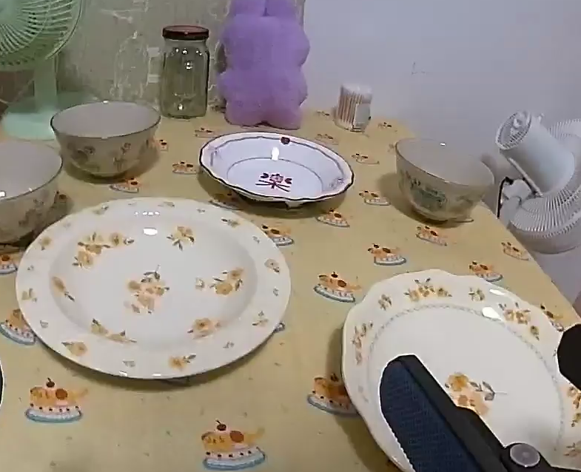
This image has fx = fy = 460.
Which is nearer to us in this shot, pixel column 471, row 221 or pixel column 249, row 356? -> pixel column 249, row 356
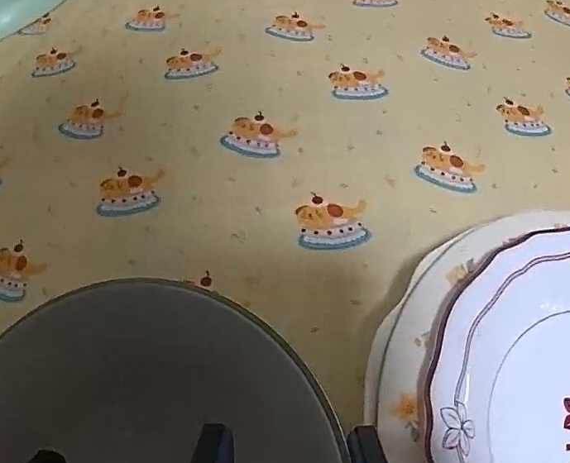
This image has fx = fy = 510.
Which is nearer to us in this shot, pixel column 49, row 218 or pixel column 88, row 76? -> pixel column 49, row 218
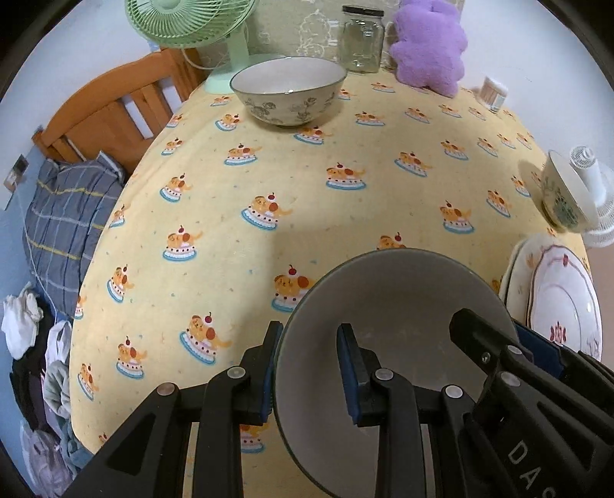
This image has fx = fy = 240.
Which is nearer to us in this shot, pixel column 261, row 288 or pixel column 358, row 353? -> pixel column 358, row 353
